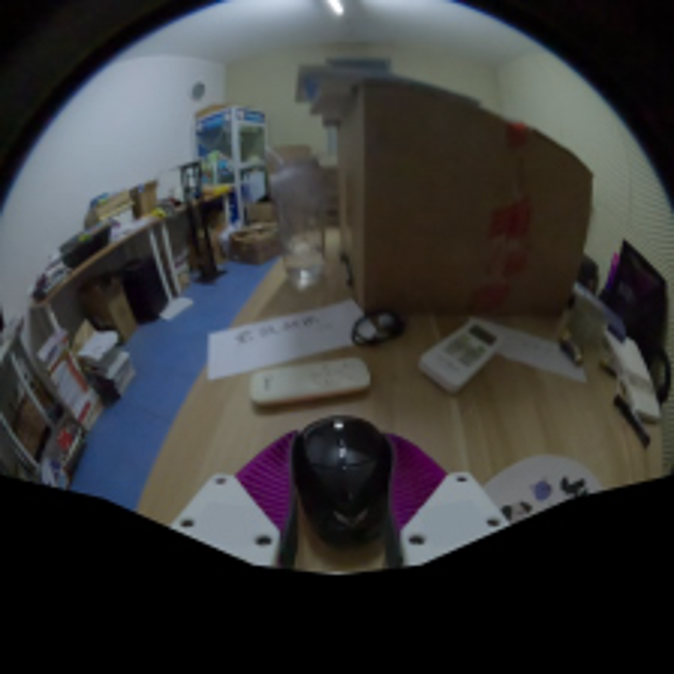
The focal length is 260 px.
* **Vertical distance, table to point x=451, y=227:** 13.6 centimetres
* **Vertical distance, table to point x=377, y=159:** 21.3 centimetres
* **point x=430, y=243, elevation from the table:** 11.2 centimetres
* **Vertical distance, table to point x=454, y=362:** 1.7 centimetres
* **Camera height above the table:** 20.6 centimetres
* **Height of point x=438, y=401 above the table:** 0.0 centimetres
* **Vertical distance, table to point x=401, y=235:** 12.0 centimetres
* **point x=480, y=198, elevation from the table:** 18.0 centimetres
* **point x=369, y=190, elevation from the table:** 17.5 centimetres
